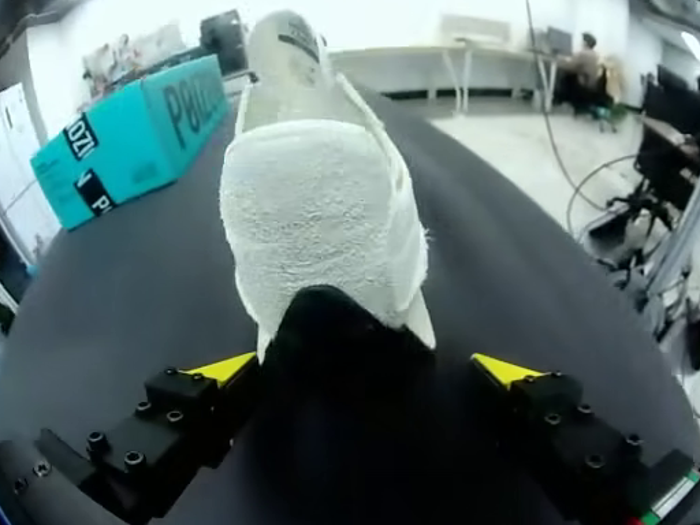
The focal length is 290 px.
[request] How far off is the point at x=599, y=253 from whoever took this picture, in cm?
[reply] 65.9 cm
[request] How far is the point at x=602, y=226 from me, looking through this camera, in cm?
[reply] 67.8 cm
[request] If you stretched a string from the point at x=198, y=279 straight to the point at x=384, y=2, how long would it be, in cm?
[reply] 328.2 cm
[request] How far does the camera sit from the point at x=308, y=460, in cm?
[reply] 11.0 cm
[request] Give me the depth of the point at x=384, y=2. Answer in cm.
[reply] 204.7 cm
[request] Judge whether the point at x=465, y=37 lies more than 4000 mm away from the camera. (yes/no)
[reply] no
